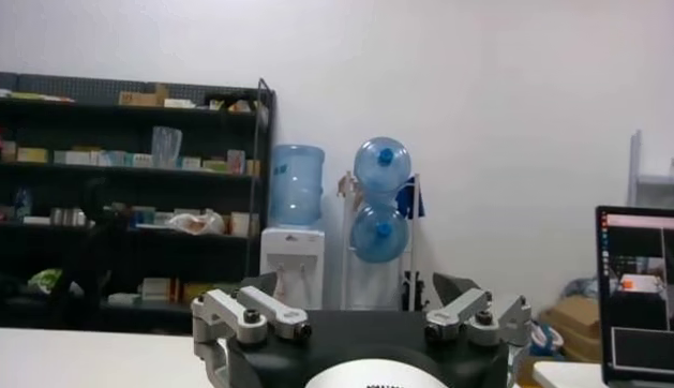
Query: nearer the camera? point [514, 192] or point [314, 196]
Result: point [314, 196]
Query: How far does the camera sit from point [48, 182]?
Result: 1.96 m
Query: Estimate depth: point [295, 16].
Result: 2.05 m
